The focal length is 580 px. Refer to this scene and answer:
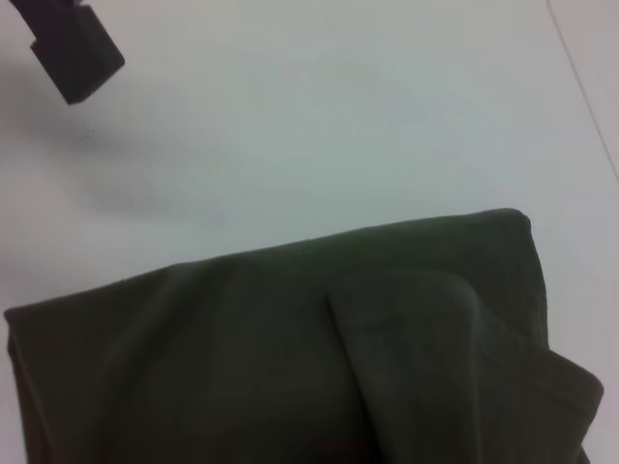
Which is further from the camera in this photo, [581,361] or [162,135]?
[581,361]

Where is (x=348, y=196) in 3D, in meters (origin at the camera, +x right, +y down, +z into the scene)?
(0.017, -0.019, 0.304)

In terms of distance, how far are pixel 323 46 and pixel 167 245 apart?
165 mm

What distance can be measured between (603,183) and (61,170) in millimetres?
343

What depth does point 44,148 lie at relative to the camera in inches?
9.84

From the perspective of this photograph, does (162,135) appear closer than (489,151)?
Yes

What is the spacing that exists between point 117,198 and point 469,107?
234 millimetres

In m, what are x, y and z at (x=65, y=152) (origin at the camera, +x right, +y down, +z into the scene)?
(-0.107, -0.035, 0.253)

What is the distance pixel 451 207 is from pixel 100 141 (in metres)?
0.187

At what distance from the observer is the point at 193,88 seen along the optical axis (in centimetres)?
29.5

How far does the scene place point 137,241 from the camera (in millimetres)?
247

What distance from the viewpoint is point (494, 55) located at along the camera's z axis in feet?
1.375

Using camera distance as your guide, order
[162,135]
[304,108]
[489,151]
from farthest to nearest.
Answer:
[489,151], [304,108], [162,135]

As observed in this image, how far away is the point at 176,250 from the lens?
251 millimetres

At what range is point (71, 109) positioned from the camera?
0.263m

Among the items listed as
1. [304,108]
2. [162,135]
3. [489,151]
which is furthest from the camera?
[489,151]

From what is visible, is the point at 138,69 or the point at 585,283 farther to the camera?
the point at 585,283

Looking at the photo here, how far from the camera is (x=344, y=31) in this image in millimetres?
362

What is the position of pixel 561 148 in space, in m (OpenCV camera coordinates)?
(0.168, -0.058, 0.403)

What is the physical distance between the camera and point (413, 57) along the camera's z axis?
1.244ft

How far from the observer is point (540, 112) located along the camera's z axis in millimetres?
412

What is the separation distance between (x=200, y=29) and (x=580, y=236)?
0.259 m

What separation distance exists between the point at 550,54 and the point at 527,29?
0.026 metres
